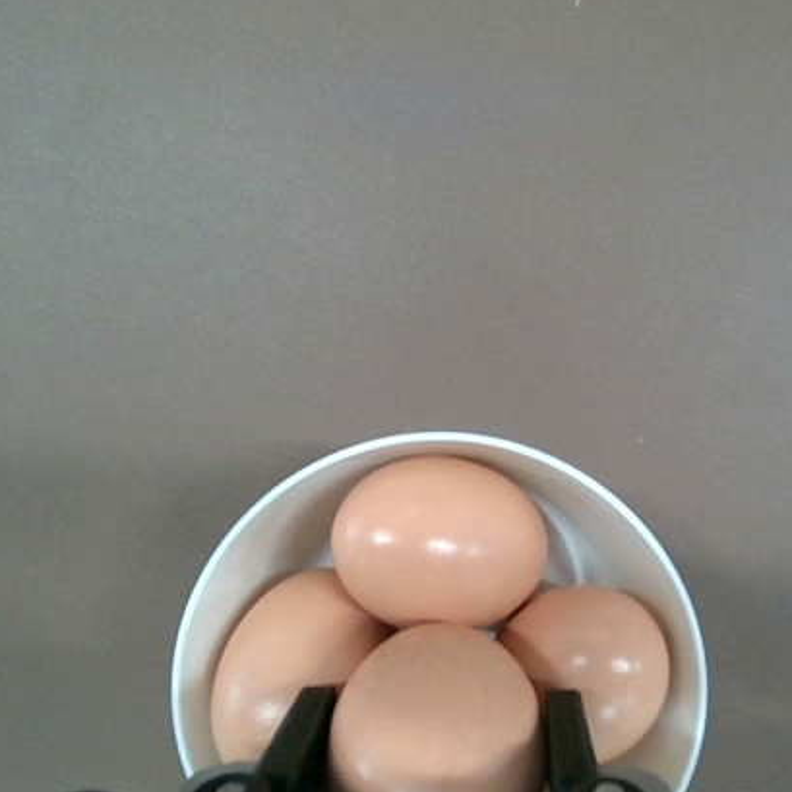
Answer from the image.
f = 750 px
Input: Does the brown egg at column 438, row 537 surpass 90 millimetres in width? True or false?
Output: false
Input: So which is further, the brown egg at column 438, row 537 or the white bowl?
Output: white bowl
